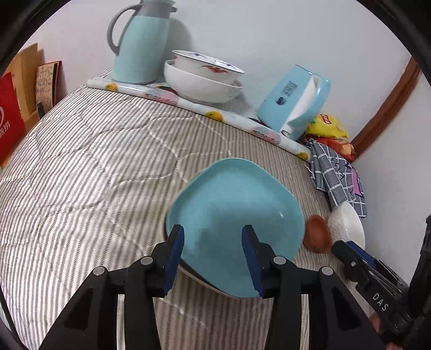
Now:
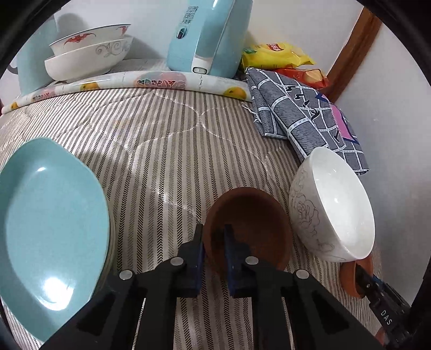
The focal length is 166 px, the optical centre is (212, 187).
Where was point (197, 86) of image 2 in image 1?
[285, 146]
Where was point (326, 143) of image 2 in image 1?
[346, 198]
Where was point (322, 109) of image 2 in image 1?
[346, 174]
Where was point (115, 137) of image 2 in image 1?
hidden
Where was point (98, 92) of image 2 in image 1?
[220, 124]
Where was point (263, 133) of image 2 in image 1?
[315, 187]
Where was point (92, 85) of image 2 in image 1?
[218, 117]
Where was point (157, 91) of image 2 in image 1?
[260, 140]
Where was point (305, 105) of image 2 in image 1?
[338, 171]
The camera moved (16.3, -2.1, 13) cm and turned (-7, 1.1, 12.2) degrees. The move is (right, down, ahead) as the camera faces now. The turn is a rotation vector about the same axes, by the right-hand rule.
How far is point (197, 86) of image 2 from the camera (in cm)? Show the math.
Same point in image 1: (285, 146)
Lens distortion: too large to triangulate
Depth by eye ≈ 22.2 cm
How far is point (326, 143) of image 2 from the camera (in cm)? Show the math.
Same point in image 1: (346, 198)
Lens distortion: too large to triangulate
Depth by eye ≈ 16.0 cm
